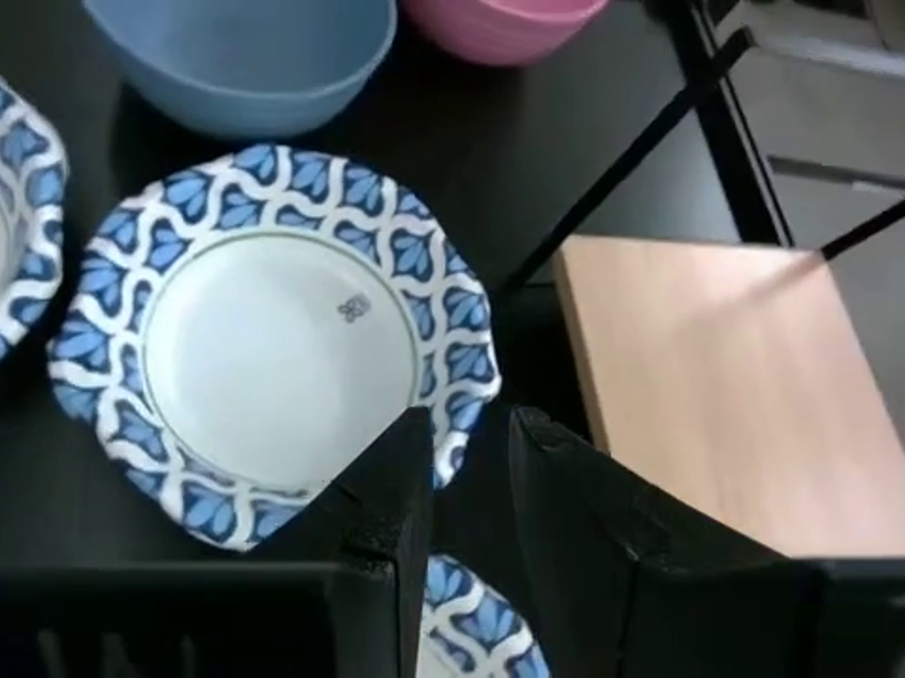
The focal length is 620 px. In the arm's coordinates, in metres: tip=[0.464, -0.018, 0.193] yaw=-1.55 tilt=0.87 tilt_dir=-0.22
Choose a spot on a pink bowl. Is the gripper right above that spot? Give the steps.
Pink bowl: pixel (494, 31)
Spot straight below the gripper: (333, 568)
Gap right in the image ≈ 0.063 m
Gap up in the image ≈ 0.296 m
Image right, in the arm's axes = (cos(yaw), sin(yaw)) = (cos(-1.55), sin(-1.55)) = (0.021, -1.000)
Image up, in the arm's axes = (-sin(yaw), cos(yaw)) = (1.000, 0.021)
Move = gap right × image right + gap up × image up = 0.063 × (0.021, -1.000) + 0.296 × (1.000, 0.021) = (0.297, -0.057) m
Goal = tip + move = (0.464, -0.018) + (0.297, -0.057) = (0.761, -0.075) m
Length of the move = √(0.297² + (-0.057)²) = 0.302 m
Lined up (within 0.02 m)? 0.302 ≥ 0.02, so no
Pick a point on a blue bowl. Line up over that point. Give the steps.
Blue bowl: pixel (251, 66)
Spot straight below the gripper: (333, 568)
Gap right in the image ≈ -0.072 m
Gap up in the image ≈ 0.264 m
Image right, in the arm's axes = (cos(yaw), sin(yaw)) = (cos(-1.55), sin(-1.55)) = (0.021, -1.000)
Image up, in the arm's axes = (-sin(yaw), cos(yaw)) = (1.000, 0.021)
Move = gap right × image right + gap up × image up = -0.072 × (0.021, -1.000) + 0.264 × (1.000, 0.021) = (0.262, 0.078) m
Goal = tip + move = (0.464, -0.018) + (0.262, 0.078) = (0.726, 0.060) m
Length of the move = √(0.262² + 0.078²) = 0.273 m
Already lined up (within 0.02 m)? 0.273 ≥ 0.02, so no
